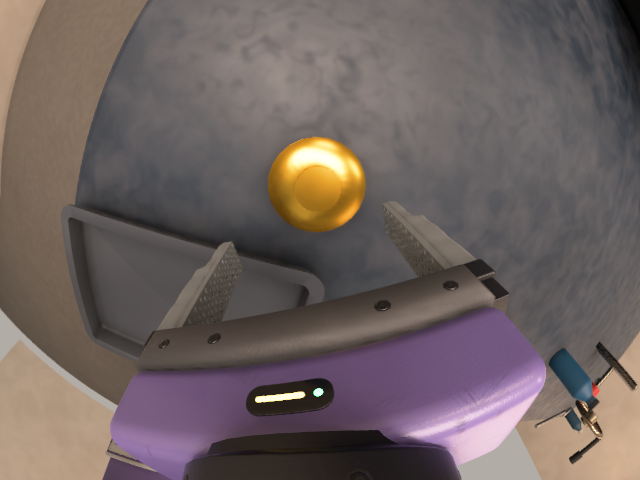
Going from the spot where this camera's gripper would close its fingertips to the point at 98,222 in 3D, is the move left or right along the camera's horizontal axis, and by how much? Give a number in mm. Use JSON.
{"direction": "left", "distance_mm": 240}

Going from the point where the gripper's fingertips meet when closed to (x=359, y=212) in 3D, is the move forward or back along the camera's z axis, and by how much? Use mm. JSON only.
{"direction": "forward", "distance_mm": 79}

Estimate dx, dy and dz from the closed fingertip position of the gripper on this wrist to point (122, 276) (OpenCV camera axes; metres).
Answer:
(-0.260, 0.052, 0.092)

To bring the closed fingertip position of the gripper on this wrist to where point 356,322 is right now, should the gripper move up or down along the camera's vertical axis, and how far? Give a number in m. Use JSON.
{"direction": "down", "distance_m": 0.023}

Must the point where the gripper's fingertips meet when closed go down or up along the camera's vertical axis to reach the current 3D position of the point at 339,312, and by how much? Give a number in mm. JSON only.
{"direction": "down", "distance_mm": 22}

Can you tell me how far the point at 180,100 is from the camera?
0.678ft

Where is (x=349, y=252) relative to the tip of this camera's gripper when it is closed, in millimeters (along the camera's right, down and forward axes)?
(40, 16, 96)

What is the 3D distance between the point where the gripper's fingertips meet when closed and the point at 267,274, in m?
0.084

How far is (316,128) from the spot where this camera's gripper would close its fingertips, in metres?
0.112

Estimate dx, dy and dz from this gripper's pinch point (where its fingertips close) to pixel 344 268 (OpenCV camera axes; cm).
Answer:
(3.5, 3.4, 10.4)

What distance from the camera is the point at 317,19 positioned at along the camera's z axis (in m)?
0.183

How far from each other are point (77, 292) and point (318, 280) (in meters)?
0.349

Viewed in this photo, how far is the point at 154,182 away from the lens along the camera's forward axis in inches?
9.37

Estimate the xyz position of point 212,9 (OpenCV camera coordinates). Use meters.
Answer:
(-0.107, -0.230, 0.169)

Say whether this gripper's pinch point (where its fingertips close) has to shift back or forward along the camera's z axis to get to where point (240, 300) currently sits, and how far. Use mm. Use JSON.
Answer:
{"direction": "forward", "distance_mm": 111}

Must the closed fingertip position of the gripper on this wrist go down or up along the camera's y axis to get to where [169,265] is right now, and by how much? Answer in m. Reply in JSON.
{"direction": "down", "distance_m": 0.033}

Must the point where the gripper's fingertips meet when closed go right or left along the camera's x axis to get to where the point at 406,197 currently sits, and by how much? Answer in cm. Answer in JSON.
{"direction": "right", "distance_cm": 9.9}

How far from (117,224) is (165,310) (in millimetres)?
140

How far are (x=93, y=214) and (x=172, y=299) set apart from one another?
148 mm

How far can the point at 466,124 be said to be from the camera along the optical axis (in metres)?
0.229
